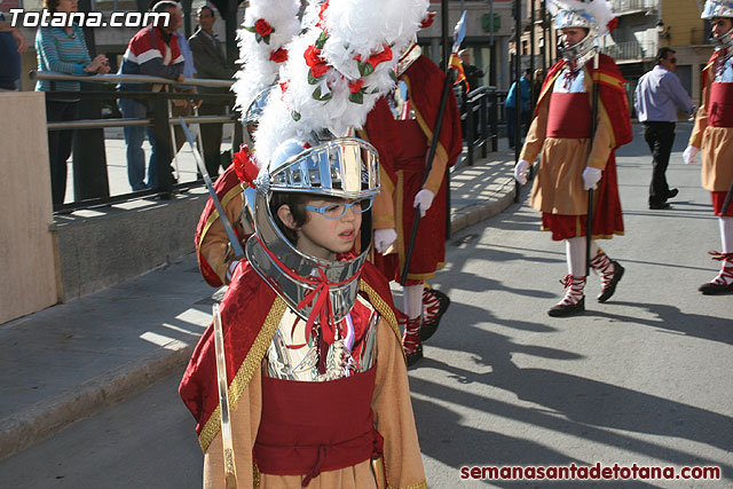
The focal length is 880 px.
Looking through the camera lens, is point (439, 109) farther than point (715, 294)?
No

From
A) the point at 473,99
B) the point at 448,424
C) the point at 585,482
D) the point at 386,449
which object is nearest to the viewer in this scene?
the point at 386,449

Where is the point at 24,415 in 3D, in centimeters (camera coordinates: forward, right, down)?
(446, -173, 86)

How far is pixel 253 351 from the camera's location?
236 centimetres

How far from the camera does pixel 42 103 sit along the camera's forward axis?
6547 mm

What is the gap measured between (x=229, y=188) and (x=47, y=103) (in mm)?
3915

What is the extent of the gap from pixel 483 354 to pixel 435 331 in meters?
0.50

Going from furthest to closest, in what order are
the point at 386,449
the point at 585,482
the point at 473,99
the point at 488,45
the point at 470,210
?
1. the point at 488,45
2. the point at 473,99
3. the point at 470,210
4. the point at 585,482
5. the point at 386,449

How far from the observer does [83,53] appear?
7.63 meters

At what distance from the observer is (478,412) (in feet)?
15.6

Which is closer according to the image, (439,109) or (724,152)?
(439,109)

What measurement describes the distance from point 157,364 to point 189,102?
459 cm

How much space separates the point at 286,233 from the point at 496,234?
308 inches

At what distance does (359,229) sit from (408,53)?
8.93 feet

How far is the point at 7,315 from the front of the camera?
6156 millimetres

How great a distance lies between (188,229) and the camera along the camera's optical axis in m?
8.71

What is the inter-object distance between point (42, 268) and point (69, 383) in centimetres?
180

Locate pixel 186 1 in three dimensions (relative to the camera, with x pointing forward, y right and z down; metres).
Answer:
(12.84, -2.63, -3.54)

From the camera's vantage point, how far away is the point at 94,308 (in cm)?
661

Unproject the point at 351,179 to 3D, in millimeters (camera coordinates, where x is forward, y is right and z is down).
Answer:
(2422, -43, -180)

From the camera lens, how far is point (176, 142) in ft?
29.6

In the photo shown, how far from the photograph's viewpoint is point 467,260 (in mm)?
8656

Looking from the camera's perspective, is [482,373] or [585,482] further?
[482,373]
